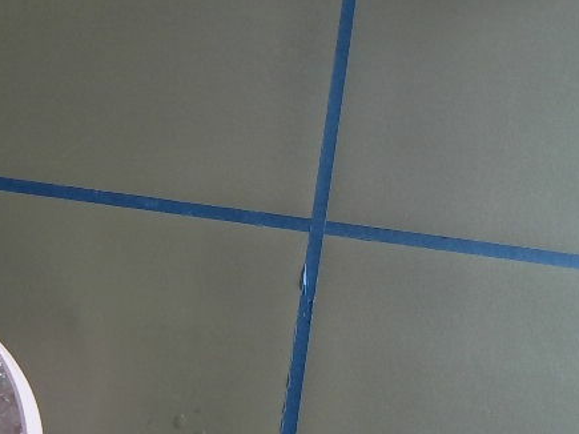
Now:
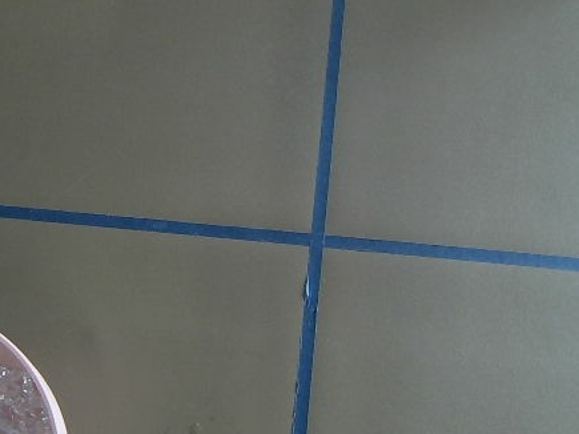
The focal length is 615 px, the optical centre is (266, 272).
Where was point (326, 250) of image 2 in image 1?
[327, 238]
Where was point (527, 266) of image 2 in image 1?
[541, 264]
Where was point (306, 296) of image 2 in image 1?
[303, 285]
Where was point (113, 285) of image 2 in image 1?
[99, 265]
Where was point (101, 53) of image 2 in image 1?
[96, 16]
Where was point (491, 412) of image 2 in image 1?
[493, 417]
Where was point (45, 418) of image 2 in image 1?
[18, 405]
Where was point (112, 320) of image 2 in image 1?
[96, 302]
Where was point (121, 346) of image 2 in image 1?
[105, 330]
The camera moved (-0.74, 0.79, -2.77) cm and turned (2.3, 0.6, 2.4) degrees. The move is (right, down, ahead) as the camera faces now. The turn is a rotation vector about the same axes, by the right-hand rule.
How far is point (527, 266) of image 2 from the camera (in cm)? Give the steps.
In image 1: (541, 264)
Lens distortion: small
Without the rotation = (541, 264) rotated by (-2.3, -0.6, -2.4) degrees = (533, 277)
Shift in y = 277 - 266 = 11 px
Pixels from centre = 277 - 272 = 5 px
Depth = (focal length * move down - pixels from centre * move ahead) / shift = (615 * 0.79 - 5 * (-2.77)) / 11 = (485.85 - (-13.85)) / 11 = 499.7 / 11 = 45.4 cm
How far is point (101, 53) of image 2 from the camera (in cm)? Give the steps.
In image 1: (96, 16)
Lens distortion: small
Without the rotation = (96, 16) rotated by (-2.3, -0.6, -2.4) degrees = (82, 51)
Shift in x = 82 - 101 = -19 px
Pixels from centre = 82 - 266 = -184 px
Depth = (focal length * move right - pixels from centre * move ahead) / shift = (615 * (-0.74) - (-184) * (-2.77)) / (-19) = (-455.1 - 509.68) / (-19) = -964.78 / (-19) = 50.8 cm
